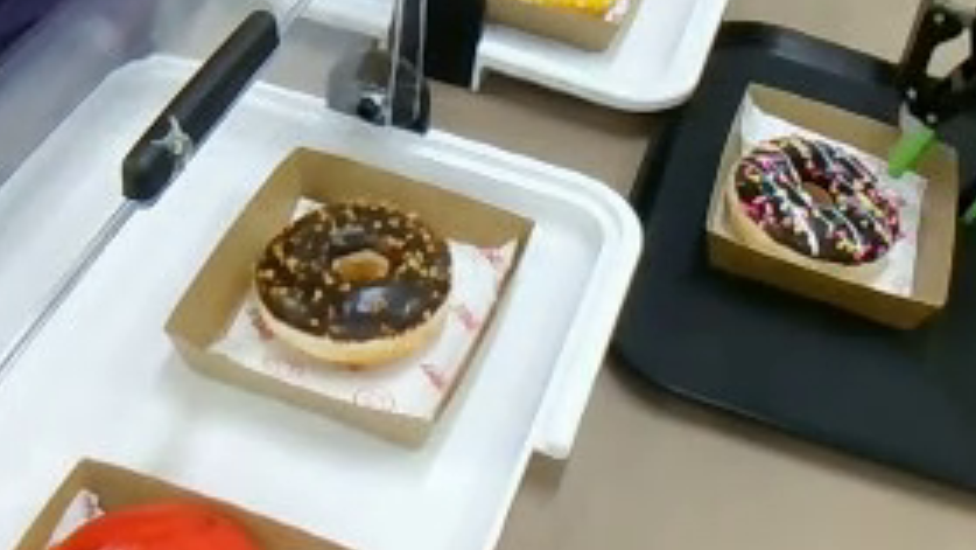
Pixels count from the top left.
Question: How much is the width of the crumb-topped donut near column 802, row 194 in cm? Answer in JSON.
Answer: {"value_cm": 9.7}

Question: Where along the depth axis is the black tray near column 967, row 397, counting from the camera in cm? Answer in JSON.
Answer: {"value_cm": 62.9}

Question: Depth estimate for the crumb-topped donut near column 802, row 194, please. Measure in cm. Answer in JSON.
Answer: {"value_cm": 68.0}

